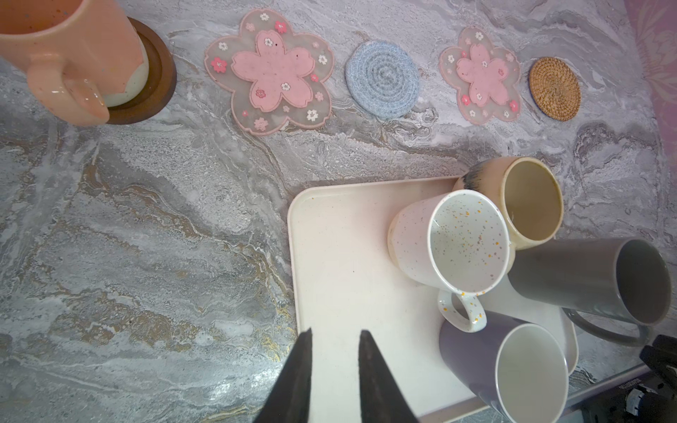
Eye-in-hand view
Q1. Along the gripper's pointing direction, would the dark brown coaster at <157, 84> lie beyond a 30 centimeters advance?
[a] No [b] Yes
A1. a

Q2. In the wrist camera's image, what's the vertical gap between the dark brown coaster at <157, 84> and the gripper's pointing direction?
[a] up by 8.4 centimeters [b] down by 8.4 centimeters
A2. a

Q3. In image terms, is the dark brown coaster at <157, 84> left of the end effector?
[a] No [b] Yes
A3. b

